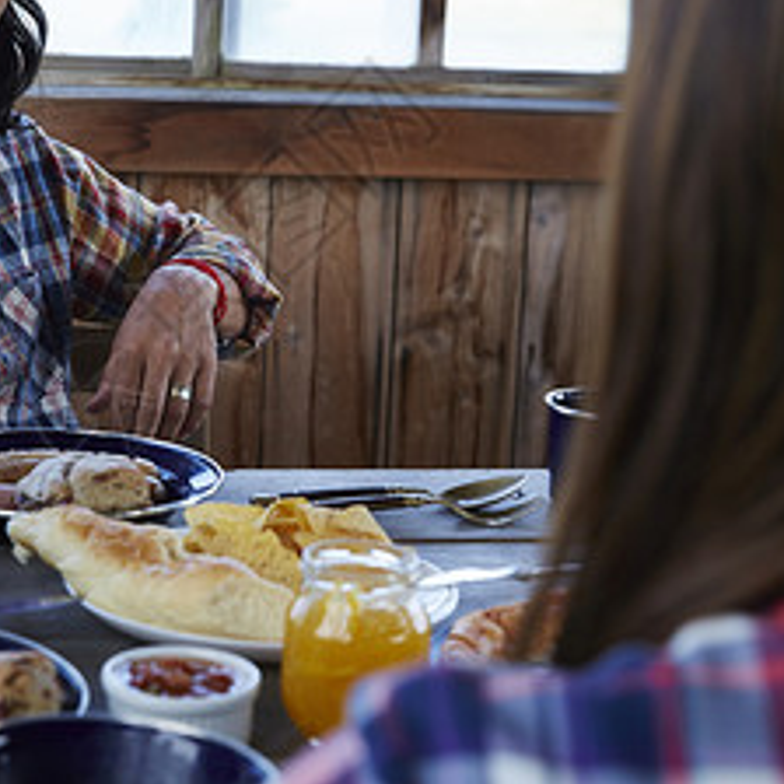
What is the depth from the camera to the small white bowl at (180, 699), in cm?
119.3
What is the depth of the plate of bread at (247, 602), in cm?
146.5
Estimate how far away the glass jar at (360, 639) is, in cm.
124.6
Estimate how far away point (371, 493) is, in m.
1.805
